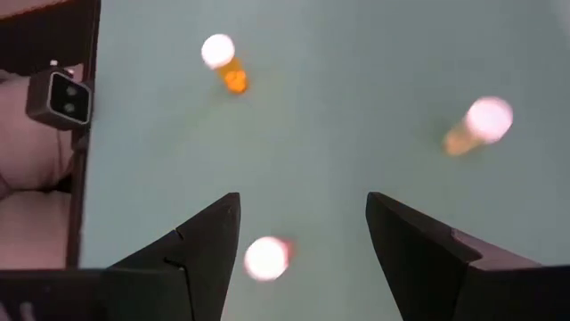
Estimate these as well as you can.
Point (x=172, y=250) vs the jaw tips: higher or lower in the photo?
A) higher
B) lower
B
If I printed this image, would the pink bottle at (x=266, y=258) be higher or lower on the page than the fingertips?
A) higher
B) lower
B
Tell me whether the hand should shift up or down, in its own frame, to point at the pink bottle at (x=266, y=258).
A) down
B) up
A
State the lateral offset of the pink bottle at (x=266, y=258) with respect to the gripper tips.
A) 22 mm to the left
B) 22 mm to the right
A
